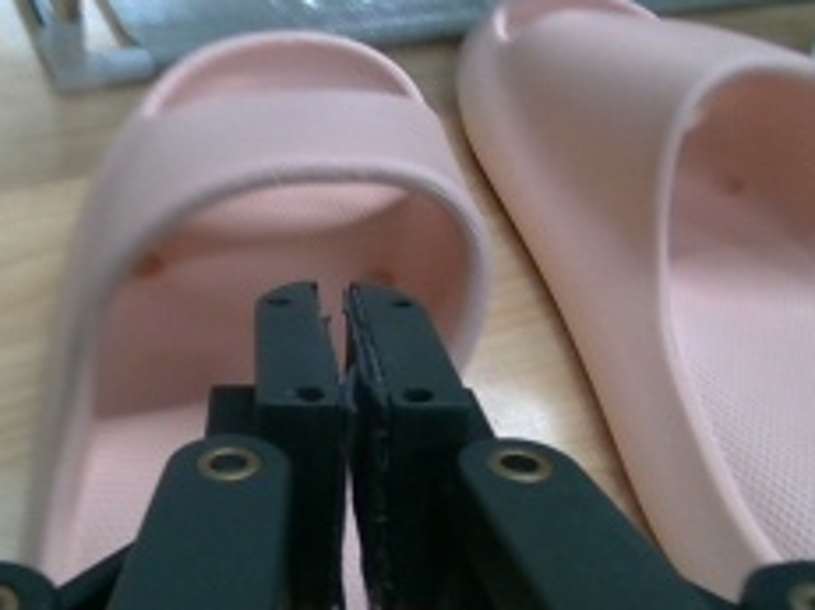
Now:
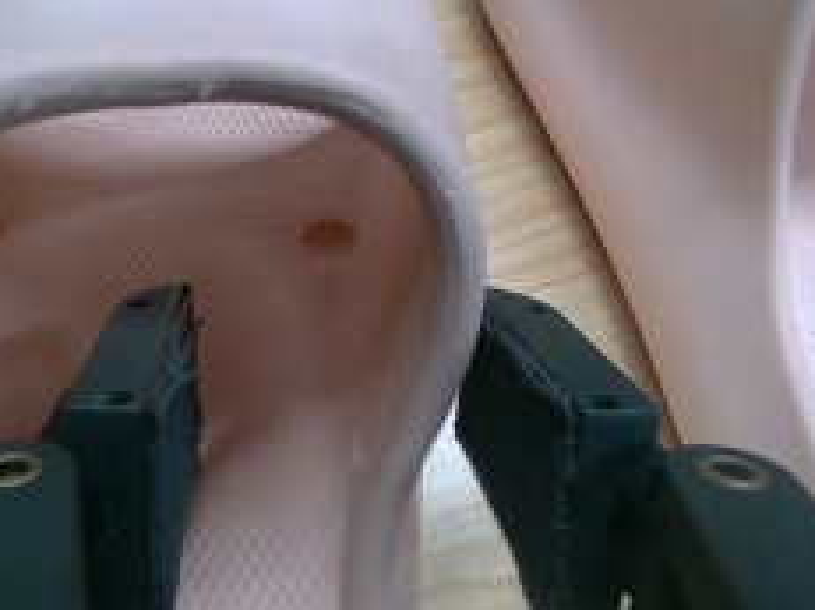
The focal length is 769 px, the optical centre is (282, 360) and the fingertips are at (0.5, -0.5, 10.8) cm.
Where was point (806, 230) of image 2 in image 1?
[688, 291]
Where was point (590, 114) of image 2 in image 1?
[545, 211]
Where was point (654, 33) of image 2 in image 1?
[584, 160]
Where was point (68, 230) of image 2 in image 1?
[210, 268]
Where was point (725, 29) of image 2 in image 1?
[625, 160]
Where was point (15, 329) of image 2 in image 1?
[173, 334]
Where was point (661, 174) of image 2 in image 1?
[590, 250]
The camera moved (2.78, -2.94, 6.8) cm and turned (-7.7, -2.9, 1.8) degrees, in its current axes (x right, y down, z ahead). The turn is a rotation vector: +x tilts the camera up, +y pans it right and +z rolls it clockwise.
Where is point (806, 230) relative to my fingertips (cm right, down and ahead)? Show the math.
Same point in image 1: (688, 291)
Lens distortion: small
Without the rotation = (688, 291) rotated by (7.7, 2.9, -1.8) degrees = (745, 167)
Shift in y = 167 - 230 = -63 px
Pixels from centre = 167 - 360 = -193 px
Depth = (focal length * move down - pixels from centre * move ahead) / shift = (769 * (-2.94) - (-193) * 6.8) / (-63) = (-2260.86 - (-1312.4)) / (-63) = -948.46 / (-63) = 15.1 cm
Right of the camera = (x - centre x) * depth / focal length = (806 - 282) * 15.1 / 769 = 10.3 cm
Down from the camera = (y - centre y) * depth / focal length = (230 - 360) * 15.1 / 769 = -2.6 cm
Offset = (right, down, depth) - fingertips = (10.3, -2.6, 15.1) - (0.5, -0.5, 10.8) = (9.8, -2.1, 4.3) cm
Would the fingertips close on that exact spot? no
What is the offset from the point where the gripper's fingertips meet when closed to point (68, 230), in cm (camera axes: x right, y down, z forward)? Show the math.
Same point in image 1: (210, 268)
Lens distortion: small
Without the rotation = (210, 268) rotated by (7.7, 2.9, -1.8) degrees = (243, 163)
Shift in x = 243 - 68 = 175 px
Pixels from centre = 243 - 282 = -39 px
Depth = (focal length * move right - pixels from centre * move ahead) / shift = (769 * 2.78 - (-39) * 6.8) / 175 = (2137.82 - (-265.2)) / 175 = 2403.02 / 175 = 13.7 cm
Right of the camera = (x - centre x) * depth / focal length = (68 - 282) * 13.7 / 769 = -3.8 cm
Down from the camera = (y - centre y) * depth / focal length = (230 - 360) * 13.7 / 769 = -2.3 cm
Offset = (right, down, depth) - fingertips = (-3.8, -2.3, 13.7) - (0.5, -0.5, 10.8) = (-4.3, -1.8, 2.9) cm
Would the fingertips close on that exact spot? no
